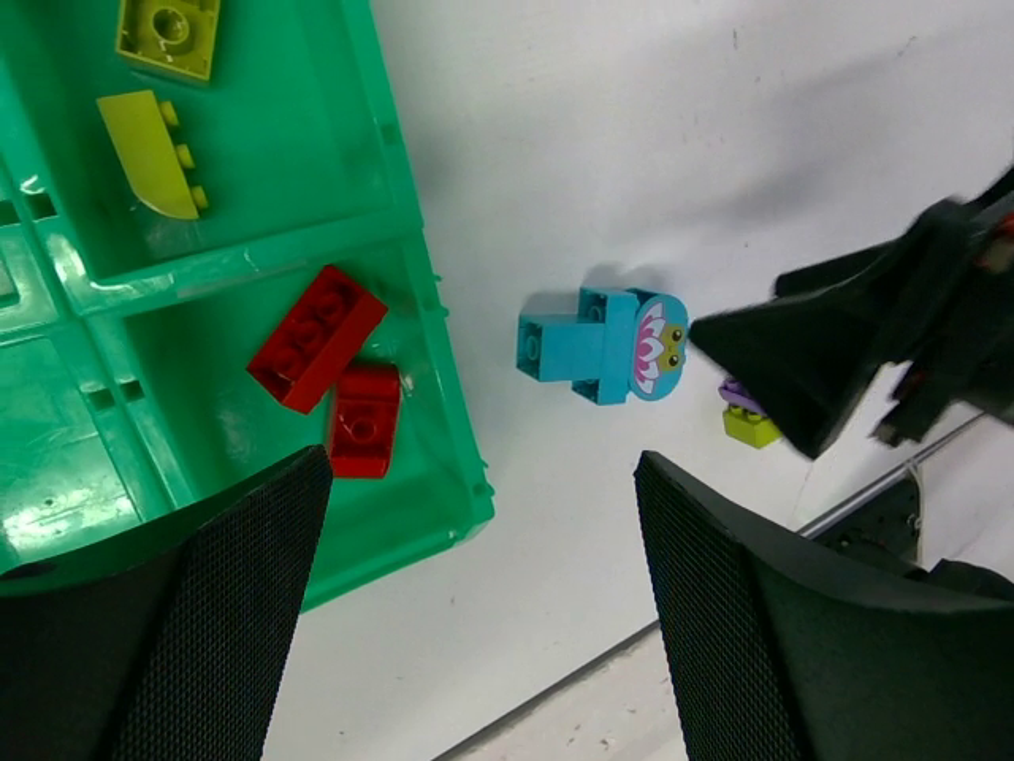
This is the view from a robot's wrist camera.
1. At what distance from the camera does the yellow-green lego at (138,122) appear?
8.9 in.
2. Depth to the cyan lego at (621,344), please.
13.7 in.
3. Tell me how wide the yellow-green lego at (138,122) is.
0.9 in.
